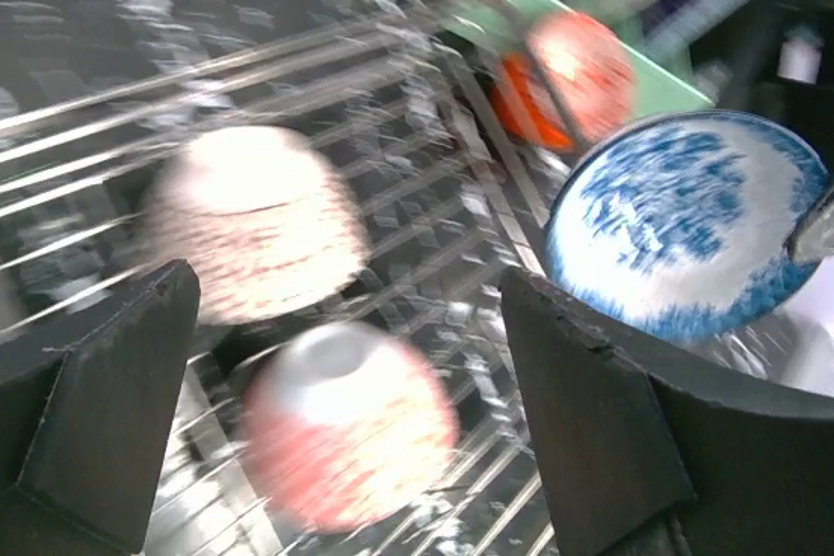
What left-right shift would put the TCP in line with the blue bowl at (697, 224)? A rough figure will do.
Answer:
16 cm to the right
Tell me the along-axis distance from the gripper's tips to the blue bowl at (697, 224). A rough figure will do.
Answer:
around 9 cm
